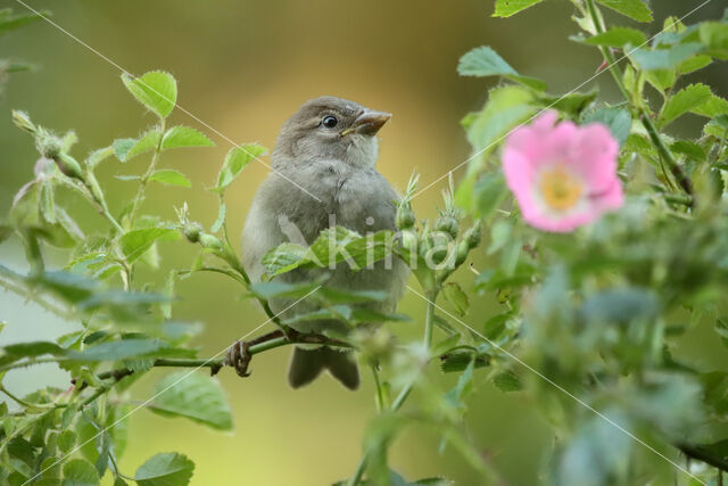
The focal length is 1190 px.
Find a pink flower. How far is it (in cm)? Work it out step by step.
Pixel: (562, 173)
Edge pixels: (506, 142), (621, 204)
Size in the image = √((621 − 506)² + (204 − 142)²) = 131 px
Actual size ≈ 4.8 cm
Distance from the camera = focal length × actual size ÷ size in the image = 1190 × 4.8 ÷ 131 = 43.6 cm
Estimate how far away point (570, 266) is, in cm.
39.0
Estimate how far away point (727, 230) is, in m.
0.40
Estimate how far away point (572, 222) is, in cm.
42.1
